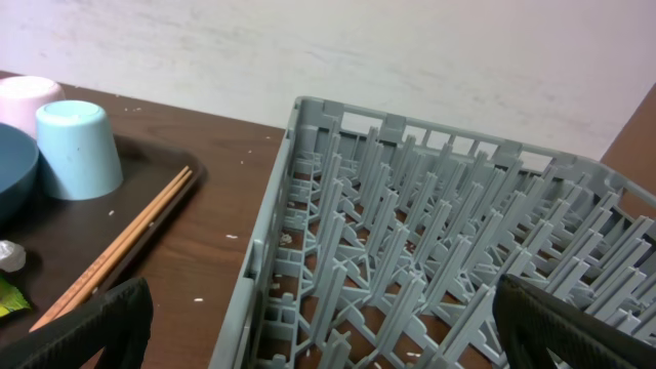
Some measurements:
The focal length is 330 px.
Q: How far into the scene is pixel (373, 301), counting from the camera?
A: approximately 305 millimetres
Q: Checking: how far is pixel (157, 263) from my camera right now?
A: approximately 298 millimetres
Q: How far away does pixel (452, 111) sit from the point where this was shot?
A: approximately 579 millimetres
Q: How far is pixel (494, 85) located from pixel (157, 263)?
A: approximately 558 millimetres
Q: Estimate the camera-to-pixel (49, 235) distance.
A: approximately 297 millimetres
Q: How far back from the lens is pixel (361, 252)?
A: approximately 354 millimetres
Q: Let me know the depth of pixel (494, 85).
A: approximately 555 millimetres
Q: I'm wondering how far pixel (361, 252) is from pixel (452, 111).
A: approximately 353 millimetres
